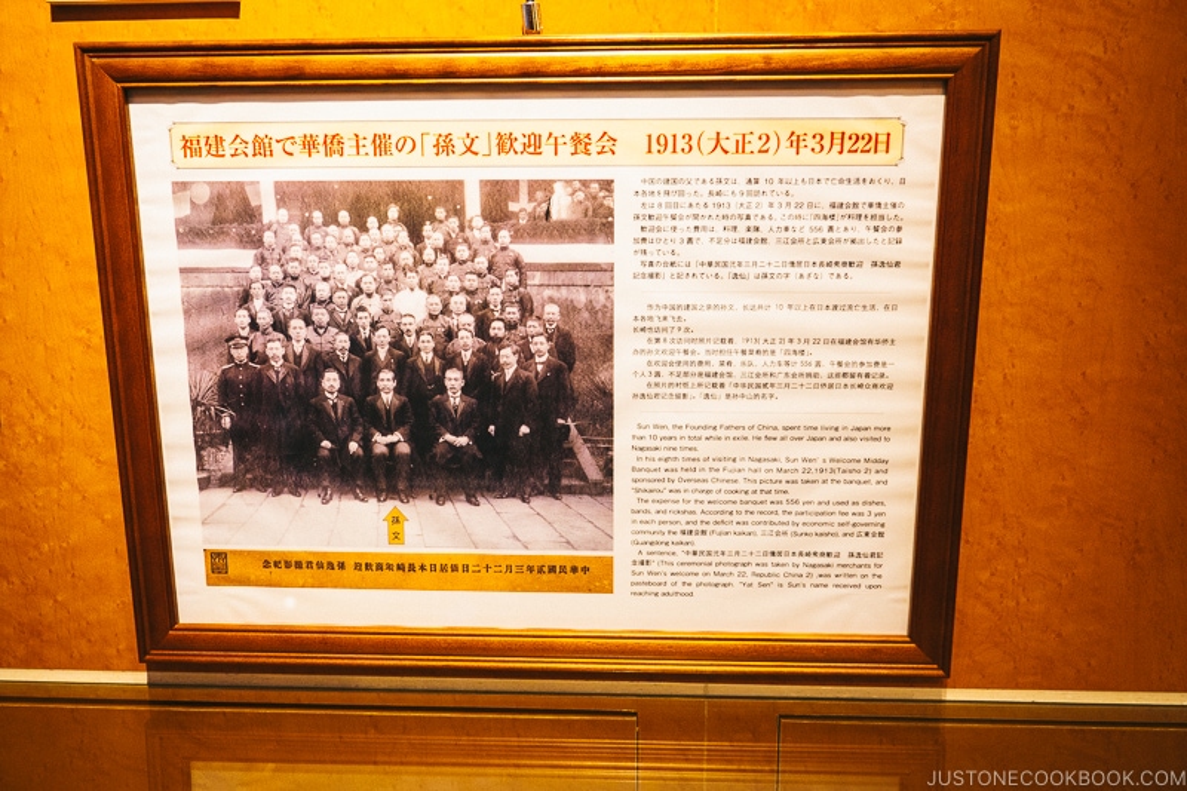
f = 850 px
the black and white group photo depth value: 86 cm
estimated depth of the framed photograph: 85 cm
Euclidean the framed photograph at 545,353–the wooden picture frame at 543,77: 26 cm
